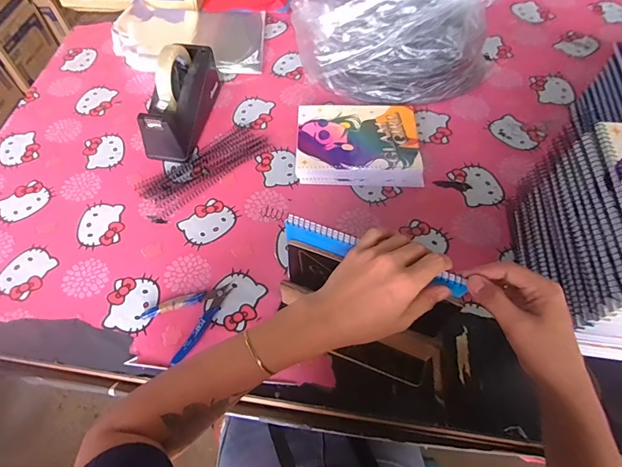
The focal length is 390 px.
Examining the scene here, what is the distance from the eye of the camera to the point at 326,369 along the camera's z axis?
1.610ft

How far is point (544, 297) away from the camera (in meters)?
0.363

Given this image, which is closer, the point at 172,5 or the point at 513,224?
the point at 513,224

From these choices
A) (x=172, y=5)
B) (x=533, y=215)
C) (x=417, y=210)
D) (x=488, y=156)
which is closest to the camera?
(x=533, y=215)

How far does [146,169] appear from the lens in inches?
25.71

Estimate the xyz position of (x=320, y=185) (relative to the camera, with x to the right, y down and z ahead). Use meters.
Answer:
(0.013, -0.077, 0.641)

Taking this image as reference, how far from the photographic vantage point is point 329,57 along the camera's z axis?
68.7 centimetres

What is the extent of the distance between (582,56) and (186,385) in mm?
953

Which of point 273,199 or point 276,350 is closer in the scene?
point 276,350

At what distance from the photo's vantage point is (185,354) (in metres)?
0.487

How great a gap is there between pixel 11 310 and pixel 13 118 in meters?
0.419

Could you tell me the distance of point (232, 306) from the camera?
52.9 cm

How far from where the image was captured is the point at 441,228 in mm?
605

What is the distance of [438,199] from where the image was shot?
632 mm

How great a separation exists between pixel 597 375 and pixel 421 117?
18.47 inches

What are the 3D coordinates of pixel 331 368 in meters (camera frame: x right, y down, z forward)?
(0.025, 0.170, 0.492)

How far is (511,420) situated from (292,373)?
0.865ft

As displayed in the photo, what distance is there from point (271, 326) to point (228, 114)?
0.506 metres

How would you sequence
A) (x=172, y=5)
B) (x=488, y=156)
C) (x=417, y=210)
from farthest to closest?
(x=172, y=5) > (x=488, y=156) > (x=417, y=210)

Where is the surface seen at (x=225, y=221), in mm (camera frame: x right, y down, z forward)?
(-136, -19, 603)

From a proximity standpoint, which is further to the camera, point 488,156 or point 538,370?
point 488,156

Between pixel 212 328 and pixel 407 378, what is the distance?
257 millimetres

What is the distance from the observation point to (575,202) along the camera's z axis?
18.11 inches
